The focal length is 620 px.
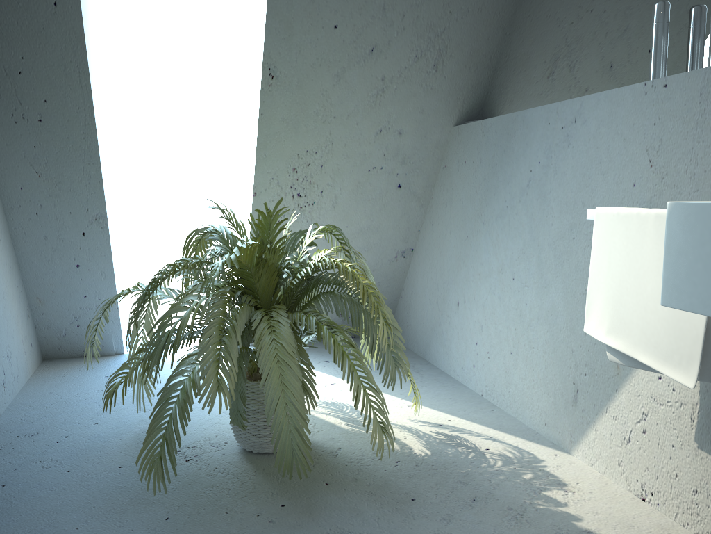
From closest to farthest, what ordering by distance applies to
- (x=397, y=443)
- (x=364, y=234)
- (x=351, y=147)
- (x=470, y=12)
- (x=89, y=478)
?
(x=89, y=478) → (x=397, y=443) → (x=470, y=12) → (x=351, y=147) → (x=364, y=234)

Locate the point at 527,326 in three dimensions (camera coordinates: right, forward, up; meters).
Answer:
(0.67, 2.40, -0.23)

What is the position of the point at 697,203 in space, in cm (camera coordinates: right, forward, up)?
(62, 112, 12)

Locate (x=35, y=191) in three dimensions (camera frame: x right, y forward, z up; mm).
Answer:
(-1391, 2680, 328)

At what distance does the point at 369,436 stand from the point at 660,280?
1.25m

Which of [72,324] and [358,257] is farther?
[72,324]

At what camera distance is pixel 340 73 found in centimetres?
263

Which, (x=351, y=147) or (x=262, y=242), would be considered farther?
(x=351, y=147)

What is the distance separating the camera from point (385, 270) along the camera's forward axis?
355 cm

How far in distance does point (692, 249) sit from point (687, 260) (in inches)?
0.9

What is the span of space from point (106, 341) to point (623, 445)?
2.67 metres

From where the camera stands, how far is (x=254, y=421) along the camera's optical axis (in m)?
2.11

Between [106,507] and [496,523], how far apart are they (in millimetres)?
1123

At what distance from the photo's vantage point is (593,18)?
2.15m

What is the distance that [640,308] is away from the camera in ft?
5.03

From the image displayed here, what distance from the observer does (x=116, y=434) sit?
7.68ft

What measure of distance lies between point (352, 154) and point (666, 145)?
60.1 inches

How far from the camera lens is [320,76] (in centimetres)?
262

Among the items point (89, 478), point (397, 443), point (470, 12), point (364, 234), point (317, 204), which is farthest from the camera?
point (364, 234)

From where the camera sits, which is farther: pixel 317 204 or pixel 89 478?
pixel 317 204

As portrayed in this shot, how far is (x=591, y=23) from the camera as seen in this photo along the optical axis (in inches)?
84.9

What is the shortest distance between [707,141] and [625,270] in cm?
39

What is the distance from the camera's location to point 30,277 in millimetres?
2993
